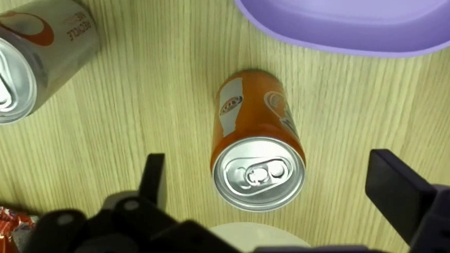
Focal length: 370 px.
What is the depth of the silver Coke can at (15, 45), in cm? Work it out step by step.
Actual span ≈ 5.4 cm
Edge pixels: (1, 13), (42, 104)
Span in pixels = √((42 - 1)² + (104 - 13)²) = 100 px
Depth = focal length × actual span / span in pixels = 370 × 5.4 / 100 = 20.0 cm
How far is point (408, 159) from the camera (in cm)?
32.4
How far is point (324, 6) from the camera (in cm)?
26.9
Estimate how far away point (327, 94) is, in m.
0.302
